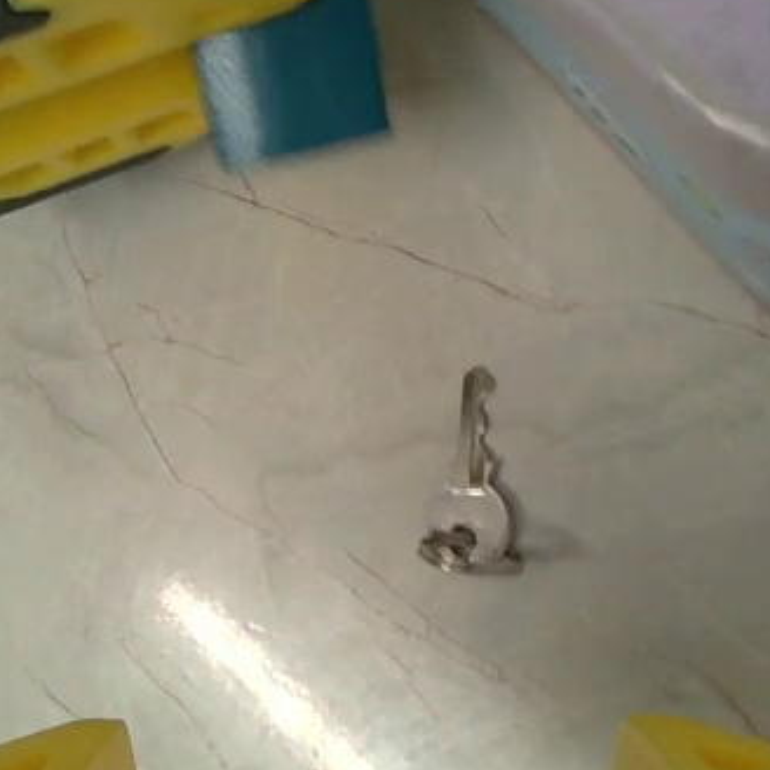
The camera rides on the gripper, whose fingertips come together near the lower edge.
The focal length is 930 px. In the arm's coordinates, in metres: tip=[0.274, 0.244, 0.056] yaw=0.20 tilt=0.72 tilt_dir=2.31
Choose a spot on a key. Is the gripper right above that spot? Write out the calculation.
Key: at (473, 531)
Going straight down, the gripper lands at: (500, 698)
Offset right in the picture ≈ -0.003 m
Offset up in the picture ≈ 0.024 m
Picture right, in the arm's axes = (cos(yaw), sin(yaw)) = (cos(0.20), sin(0.20)) = (0.980, 0.199)
Picture up, in the arm's axes = (-sin(yaw), cos(yaw)) = (-0.199, 0.980)
Move = offset right × picture right + offset up × picture up = -0.003 × (0.980, 0.199) + 0.024 × (-0.199, 0.980) = (-0.008, 0.023) m
Target = tip + move = (0.274, 0.244) + (-0.008, 0.023) = (0.266, 0.267) m
Length of the move = √((-0.008)² + 0.023²) = 0.024 m
Lined up (within 0.02 m)? 0.024 ≥ 0.02, so no
